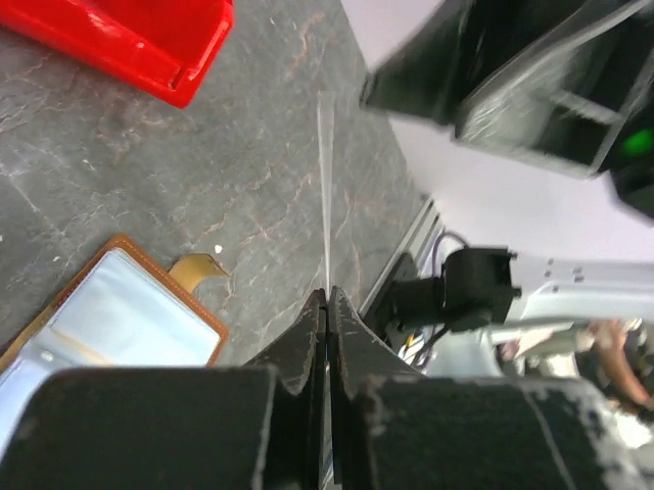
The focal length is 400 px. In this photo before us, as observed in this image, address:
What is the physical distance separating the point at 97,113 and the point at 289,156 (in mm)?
193

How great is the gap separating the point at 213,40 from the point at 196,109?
0.245 ft

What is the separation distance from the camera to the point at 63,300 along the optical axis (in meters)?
0.209

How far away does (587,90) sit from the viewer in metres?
0.155

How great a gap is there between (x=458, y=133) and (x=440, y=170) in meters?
0.630

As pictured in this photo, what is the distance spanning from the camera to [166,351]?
0.807 ft

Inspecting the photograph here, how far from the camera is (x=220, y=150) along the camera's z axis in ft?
1.094

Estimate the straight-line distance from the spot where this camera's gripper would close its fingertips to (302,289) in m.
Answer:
0.237

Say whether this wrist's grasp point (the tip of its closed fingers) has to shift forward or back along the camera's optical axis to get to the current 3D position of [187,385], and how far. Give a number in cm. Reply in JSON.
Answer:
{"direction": "back", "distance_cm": 11.6}

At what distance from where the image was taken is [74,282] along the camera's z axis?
0.217m

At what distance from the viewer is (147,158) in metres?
0.275

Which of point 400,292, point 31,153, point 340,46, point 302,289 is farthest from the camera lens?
point 340,46

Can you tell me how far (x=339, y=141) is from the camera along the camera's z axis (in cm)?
51.3

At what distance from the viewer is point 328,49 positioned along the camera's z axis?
547mm

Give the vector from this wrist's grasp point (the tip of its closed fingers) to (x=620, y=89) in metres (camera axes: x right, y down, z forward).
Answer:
(0.113, -0.080, 0.004)

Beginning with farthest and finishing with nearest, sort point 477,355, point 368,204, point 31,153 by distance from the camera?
point 477,355 → point 368,204 → point 31,153

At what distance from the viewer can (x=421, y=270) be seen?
63.8 cm

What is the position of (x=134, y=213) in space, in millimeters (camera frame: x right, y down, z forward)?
(-129, -21, 258)

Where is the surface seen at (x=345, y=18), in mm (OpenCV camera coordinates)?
(20, -355, 620)

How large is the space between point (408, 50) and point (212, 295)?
0.701 ft

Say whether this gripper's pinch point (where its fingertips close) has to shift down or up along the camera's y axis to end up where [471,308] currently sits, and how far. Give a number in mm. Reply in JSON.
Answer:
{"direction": "down", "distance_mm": 48}

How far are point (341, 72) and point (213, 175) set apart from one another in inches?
12.83

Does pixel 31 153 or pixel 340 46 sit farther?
pixel 340 46

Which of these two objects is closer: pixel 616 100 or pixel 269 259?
pixel 616 100

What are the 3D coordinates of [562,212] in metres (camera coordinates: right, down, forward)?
(0.395, -0.057, 0.685)

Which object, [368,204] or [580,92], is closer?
[580,92]

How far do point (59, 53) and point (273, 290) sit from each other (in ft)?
0.727
